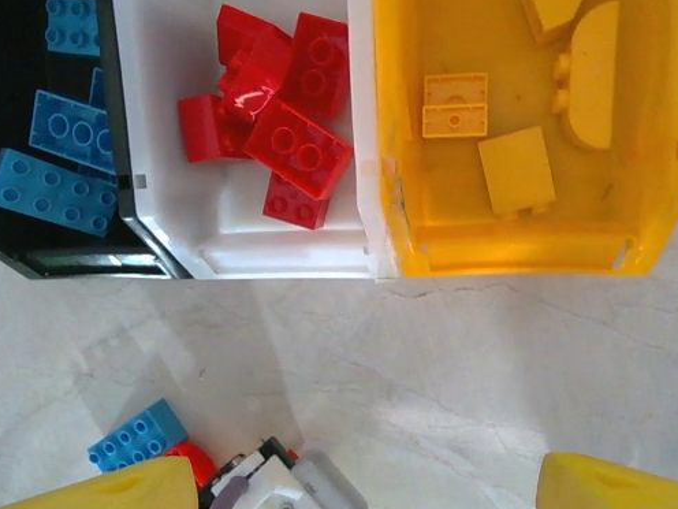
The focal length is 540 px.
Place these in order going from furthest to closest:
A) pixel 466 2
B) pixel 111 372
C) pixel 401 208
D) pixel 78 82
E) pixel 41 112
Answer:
pixel 111 372
pixel 78 82
pixel 41 112
pixel 466 2
pixel 401 208

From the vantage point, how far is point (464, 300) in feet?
1.00

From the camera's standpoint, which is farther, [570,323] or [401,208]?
[570,323]

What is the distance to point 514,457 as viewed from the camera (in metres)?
0.31

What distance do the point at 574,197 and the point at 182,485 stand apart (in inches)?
9.94

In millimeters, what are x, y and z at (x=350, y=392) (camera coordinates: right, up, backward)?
(7, -86, -332)

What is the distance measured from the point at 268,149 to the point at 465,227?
0.360ft

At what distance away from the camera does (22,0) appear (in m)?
0.33

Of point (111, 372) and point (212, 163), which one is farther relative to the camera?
point (111, 372)

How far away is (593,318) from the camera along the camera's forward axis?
0.943ft

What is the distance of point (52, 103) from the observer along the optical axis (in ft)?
1.01

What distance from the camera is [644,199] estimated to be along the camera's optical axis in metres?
0.23

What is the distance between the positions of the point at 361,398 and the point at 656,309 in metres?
0.17

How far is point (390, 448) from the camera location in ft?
1.08

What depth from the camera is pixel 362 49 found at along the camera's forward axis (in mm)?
226

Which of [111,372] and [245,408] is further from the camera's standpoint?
[111,372]

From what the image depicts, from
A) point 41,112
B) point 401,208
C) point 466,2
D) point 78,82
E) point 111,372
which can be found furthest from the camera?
point 111,372

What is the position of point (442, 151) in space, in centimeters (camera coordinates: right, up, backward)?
(5.6, 5.6, -29.3)

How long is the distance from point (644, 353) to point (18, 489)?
0.46 metres

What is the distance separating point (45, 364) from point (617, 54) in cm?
41.1

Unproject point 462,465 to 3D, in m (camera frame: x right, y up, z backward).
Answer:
(0.075, -0.129, -0.318)

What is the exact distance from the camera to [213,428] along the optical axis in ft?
1.19

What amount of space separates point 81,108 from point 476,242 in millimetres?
226
